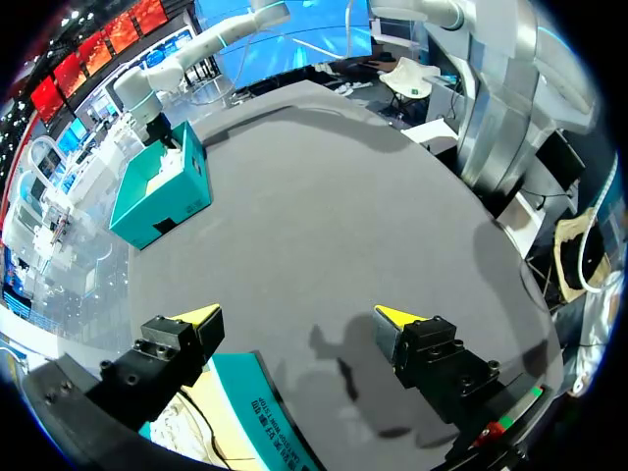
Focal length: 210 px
The estimated depth of pixel <226, 165> from the camera is 60 cm.
Judging by eye, pixel <224, 266> is 42 cm from the camera.
Pixel <342, 82> has a depth from the camera of 244 cm.
The depth gap between pixel <364, 332> and the farther pixel <395, 197> is 12 cm.
